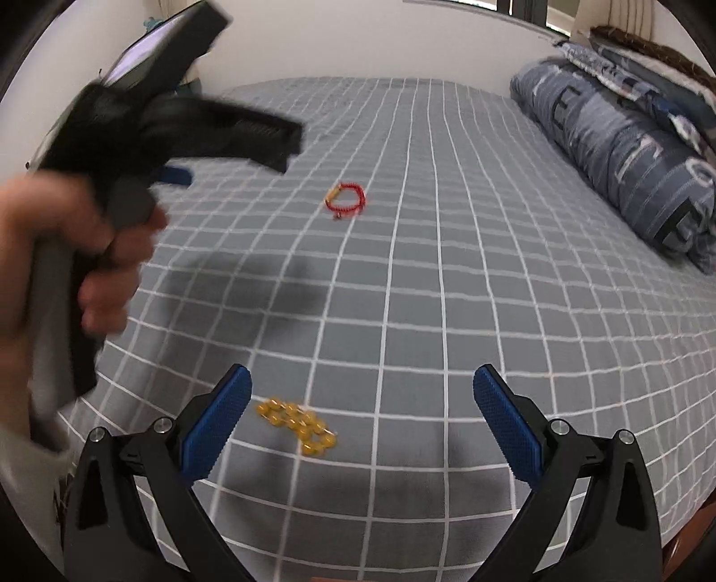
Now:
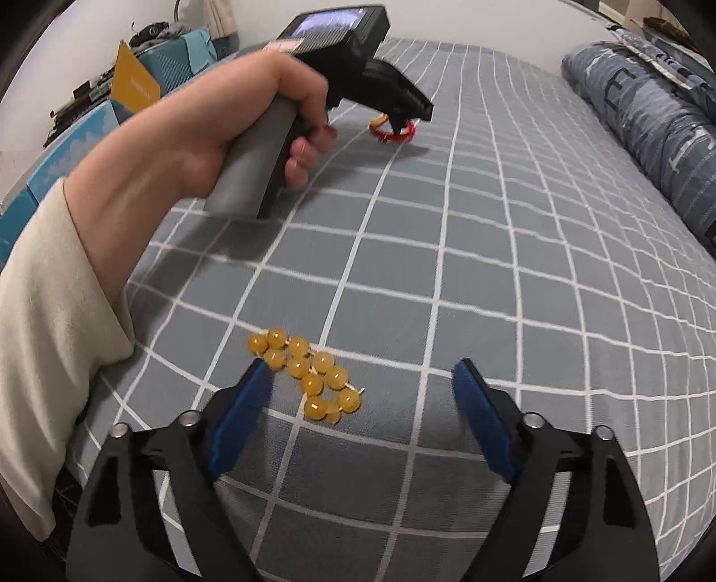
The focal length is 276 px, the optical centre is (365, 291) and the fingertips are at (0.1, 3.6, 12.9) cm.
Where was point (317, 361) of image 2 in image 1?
[304, 417]
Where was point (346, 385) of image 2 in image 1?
[325, 430]
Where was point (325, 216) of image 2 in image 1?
[294, 305]
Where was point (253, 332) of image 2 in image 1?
[258, 401]
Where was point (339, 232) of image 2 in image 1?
[309, 318]
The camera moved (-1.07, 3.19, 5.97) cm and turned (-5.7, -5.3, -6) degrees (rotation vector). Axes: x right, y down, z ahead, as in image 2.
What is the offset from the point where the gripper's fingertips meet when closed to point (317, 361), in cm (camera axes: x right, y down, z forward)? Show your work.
Match in image 1: (304, 417)
Lens distortion: too large to triangulate
Estimated depth ≈ 12.0 cm
Right of the camera = (x − centre x) × depth ÷ focal length = (317 − 365) × 12.0 ÷ 276 = -2.1 cm
Down from the camera = (y − centre y) × depth ÷ focal length = (361 − 291) × 12.0 ÷ 276 = 3.0 cm
From the fingertips = (right, down, depth) − fingertips = (-2.1, 3.0, 12.0) − (0.1, 3.6, 12.9) = (-2.2, -0.6, -0.9) cm
Would closing now pinch that exact spot? maybe
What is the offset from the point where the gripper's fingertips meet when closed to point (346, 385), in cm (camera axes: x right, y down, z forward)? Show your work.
Match in image 1: (325, 430)
Lens distortion: too large to triangulate
Estimated depth ≈ 11.4 cm
Right of the camera = (x − centre x) × depth ÷ focal length = (346 − 365) × 11.4 ÷ 276 = -0.8 cm
Down from the camera = (y − centre y) × depth ÷ focal length = (385 − 291) × 11.4 ÷ 276 = 3.9 cm
From the fingertips = (right, down, depth) − fingertips = (-0.8, 3.9, 11.4) − (0.1, 3.6, 12.9) = (-0.9, 0.3, -1.5) cm
Would closing now pinch that exact spot? yes
